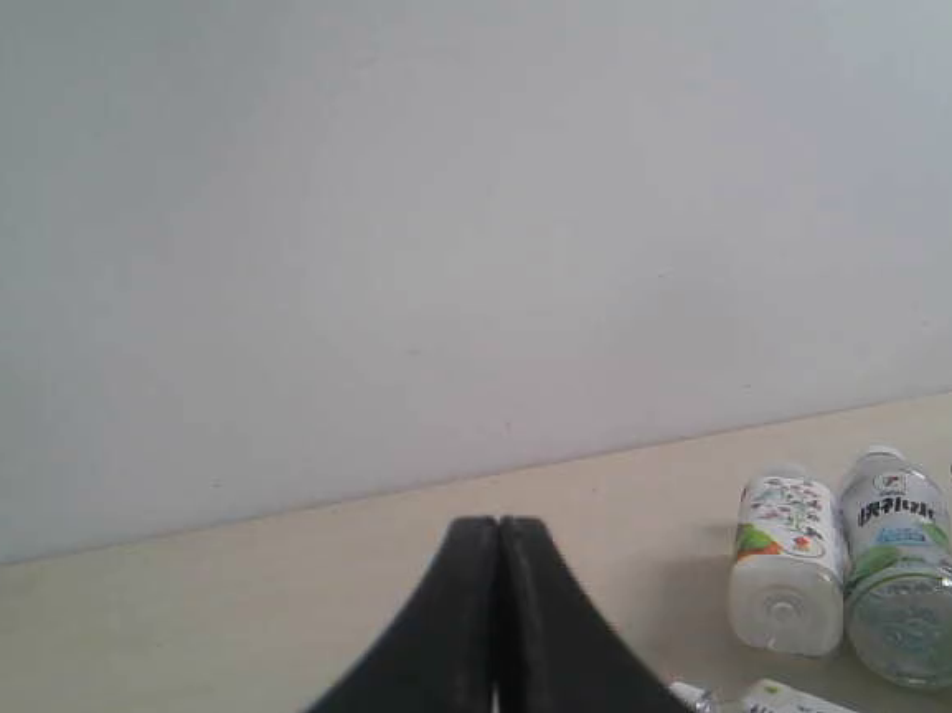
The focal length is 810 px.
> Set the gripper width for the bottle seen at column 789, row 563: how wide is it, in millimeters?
~59 mm
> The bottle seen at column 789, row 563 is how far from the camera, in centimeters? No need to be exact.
~46 cm
